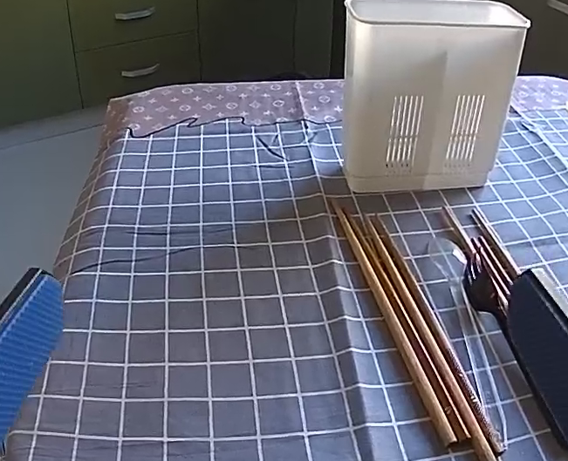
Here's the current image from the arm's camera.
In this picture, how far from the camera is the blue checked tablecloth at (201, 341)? 344 millimetres.
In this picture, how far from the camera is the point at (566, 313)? 89 millimetres.
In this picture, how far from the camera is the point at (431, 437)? 289 millimetres.
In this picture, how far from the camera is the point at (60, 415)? 293 millimetres.
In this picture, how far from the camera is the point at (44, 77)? 1704 millimetres.
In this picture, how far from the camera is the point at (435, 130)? 424 millimetres.
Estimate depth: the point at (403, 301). 366 millimetres.
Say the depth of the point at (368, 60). 379 millimetres.
